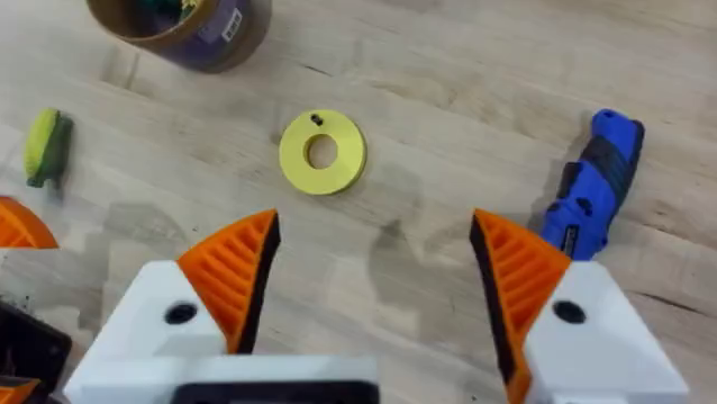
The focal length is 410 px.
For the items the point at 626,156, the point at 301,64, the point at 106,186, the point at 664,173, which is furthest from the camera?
the point at 106,186

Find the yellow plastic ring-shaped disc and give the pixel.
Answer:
(321, 152)

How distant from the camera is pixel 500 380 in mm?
395

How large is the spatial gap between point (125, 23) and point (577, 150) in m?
0.468

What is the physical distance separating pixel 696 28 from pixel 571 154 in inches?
6.44

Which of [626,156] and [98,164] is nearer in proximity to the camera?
[626,156]

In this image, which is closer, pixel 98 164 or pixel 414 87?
pixel 414 87

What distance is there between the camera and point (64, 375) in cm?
47.8

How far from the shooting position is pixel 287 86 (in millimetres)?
450

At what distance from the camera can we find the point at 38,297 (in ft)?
1.617

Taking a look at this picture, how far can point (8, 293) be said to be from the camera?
0.501 meters

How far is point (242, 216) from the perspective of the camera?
45.1cm

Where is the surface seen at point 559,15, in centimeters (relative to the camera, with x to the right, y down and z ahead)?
(20.0, -18.6, 40.4)

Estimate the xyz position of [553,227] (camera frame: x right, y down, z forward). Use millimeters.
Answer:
(171, 23, 360)

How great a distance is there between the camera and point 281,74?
0.452 meters

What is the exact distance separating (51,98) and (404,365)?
1.704 feet

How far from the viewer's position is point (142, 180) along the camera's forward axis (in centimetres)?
47.6

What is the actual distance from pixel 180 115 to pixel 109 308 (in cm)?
23.7
